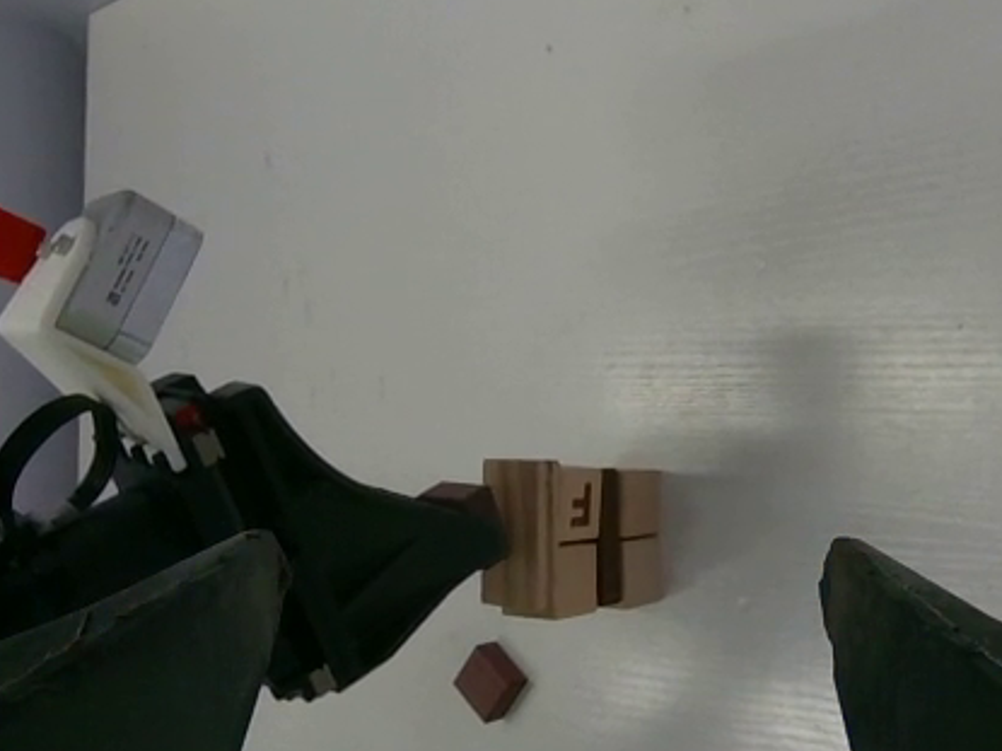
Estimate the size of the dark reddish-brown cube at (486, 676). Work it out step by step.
Actual size ≈ 3.2 cm
Edges: (471, 658), (511, 706)
Size in the image = √((511 - 471)² + (706 - 658)²) = 62 px
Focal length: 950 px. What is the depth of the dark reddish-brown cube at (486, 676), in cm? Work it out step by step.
Distance from the camera = focal length · actual size / size in the image = 950 · 3.2 / 62 = 49.0 cm
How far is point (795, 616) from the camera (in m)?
0.400
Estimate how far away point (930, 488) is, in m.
0.367
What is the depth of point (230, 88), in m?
0.655
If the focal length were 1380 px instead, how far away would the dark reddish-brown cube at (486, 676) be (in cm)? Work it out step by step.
Distance from the camera = focal length · actual size / size in the image = 1380 · 3.2 / 62 = 71.2 cm
